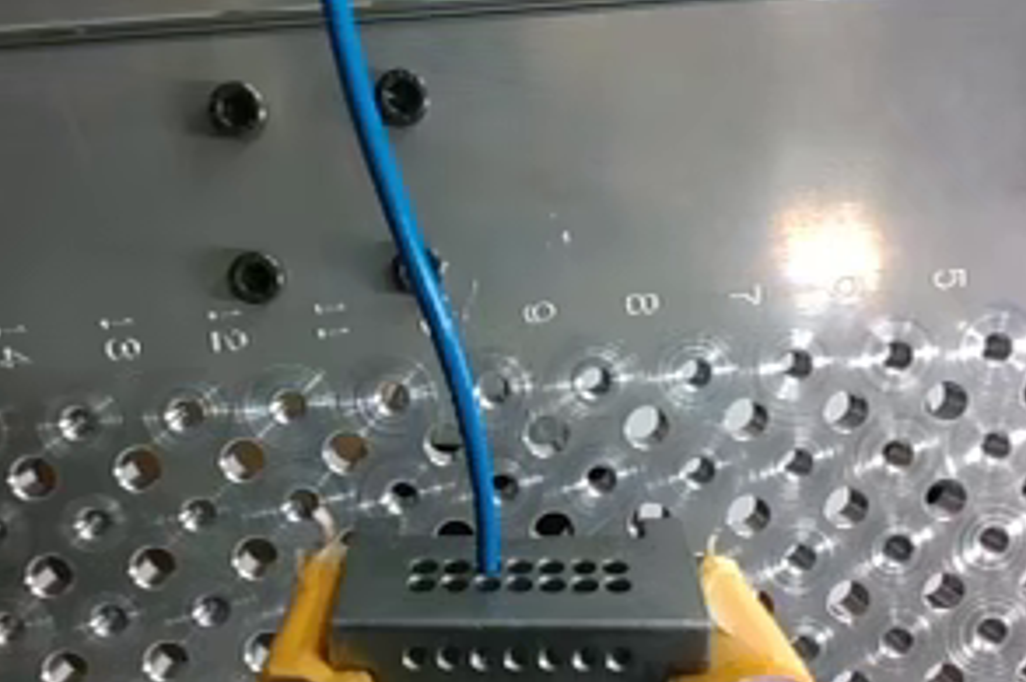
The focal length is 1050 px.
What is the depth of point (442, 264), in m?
0.20
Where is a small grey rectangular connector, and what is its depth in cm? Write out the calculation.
Position in the image: (569, 627)
Edges: (333, 617), (704, 608)
Span in the image = sqrt((704 - 333)^2 + (617 - 608)^2) = 371 px
Real span ≈ 4.0 cm
Distance from the camera = focal length * real span / span in the image = 1050 * 4.0 / 371 = 11.3 cm
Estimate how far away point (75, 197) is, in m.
0.20
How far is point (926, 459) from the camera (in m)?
0.21
